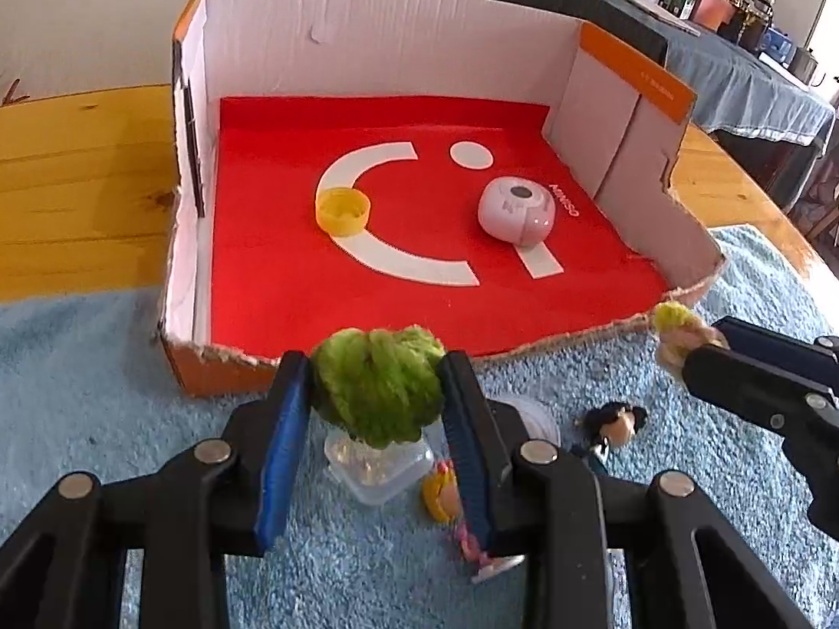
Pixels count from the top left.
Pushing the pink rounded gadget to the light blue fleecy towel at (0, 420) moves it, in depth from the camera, closer
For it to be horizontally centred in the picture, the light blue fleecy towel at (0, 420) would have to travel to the right.
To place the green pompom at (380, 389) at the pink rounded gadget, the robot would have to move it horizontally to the right in the image.
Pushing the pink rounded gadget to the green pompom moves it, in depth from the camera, closer
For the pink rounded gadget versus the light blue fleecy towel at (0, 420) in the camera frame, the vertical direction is up.
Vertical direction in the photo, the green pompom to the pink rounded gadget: up.
